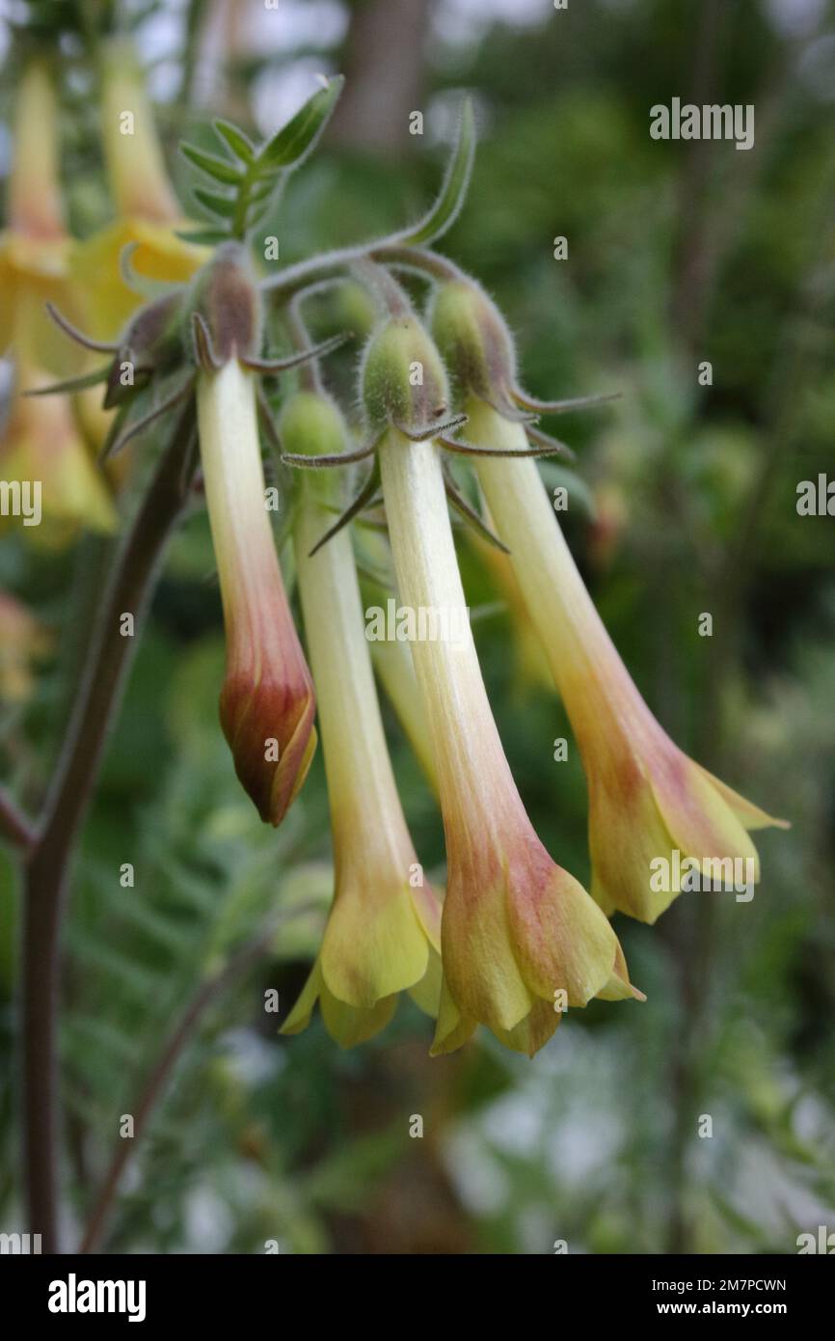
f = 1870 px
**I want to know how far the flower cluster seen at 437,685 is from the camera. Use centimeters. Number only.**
11.4

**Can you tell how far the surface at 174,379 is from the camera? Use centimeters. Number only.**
12.2

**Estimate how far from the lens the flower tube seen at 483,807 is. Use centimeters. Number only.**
11.0

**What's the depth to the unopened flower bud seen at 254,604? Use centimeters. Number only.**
11.2

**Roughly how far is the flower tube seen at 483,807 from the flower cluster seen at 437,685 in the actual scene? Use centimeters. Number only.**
0.8

